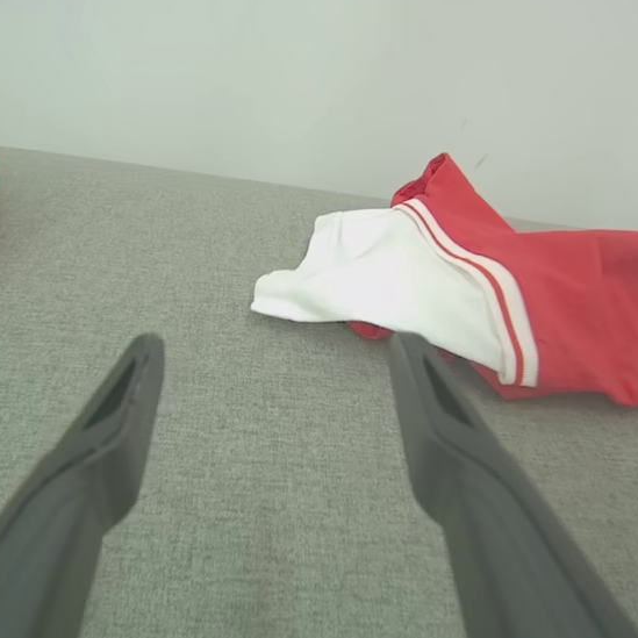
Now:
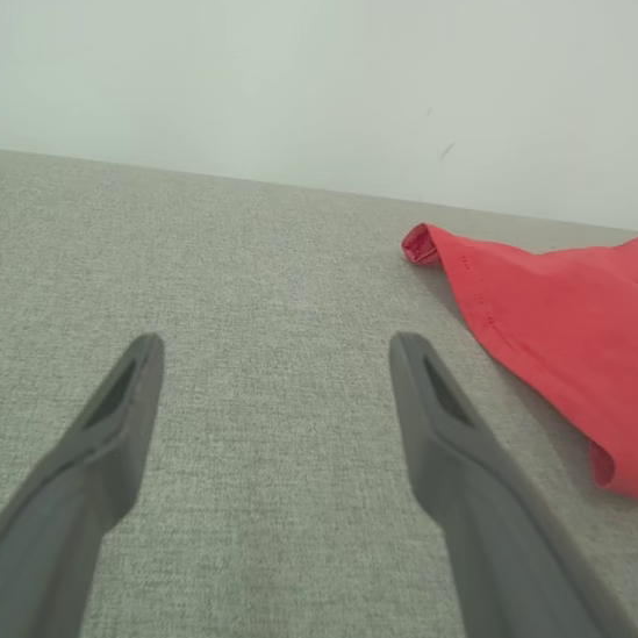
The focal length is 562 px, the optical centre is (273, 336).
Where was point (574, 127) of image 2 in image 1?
[607, 140]
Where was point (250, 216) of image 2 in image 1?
[296, 218]
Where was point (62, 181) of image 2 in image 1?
[125, 183]
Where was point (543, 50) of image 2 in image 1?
[576, 66]
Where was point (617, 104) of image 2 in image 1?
out of view
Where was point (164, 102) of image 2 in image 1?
[212, 113]
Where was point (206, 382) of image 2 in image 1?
[262, 359]
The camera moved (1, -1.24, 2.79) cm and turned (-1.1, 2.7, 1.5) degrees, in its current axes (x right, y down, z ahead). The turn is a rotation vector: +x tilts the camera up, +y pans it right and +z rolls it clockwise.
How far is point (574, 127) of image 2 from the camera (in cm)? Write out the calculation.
Match in image 1: (607, 140)
Lens distortion: small
Corrected for the turn = (607, 140) rotated by (1.1, -2.7, -1.5) degrees = (569, 125)
Shift in x = 569 − 574 = -5 px, too small to triangulate
Estimated depth ≈ 58.5 cm
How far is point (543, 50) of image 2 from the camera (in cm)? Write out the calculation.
Match in image 1: (576, 66)
Lens distortion: small
Corrected for the turn = (576, 66) rotated by (1.1, -2.7, -1.5) degrees = (538, 52)
Shift in x = 538 − 543 = -5 px, too small to triangulate
Estimated depth ≈ 54.1 cm
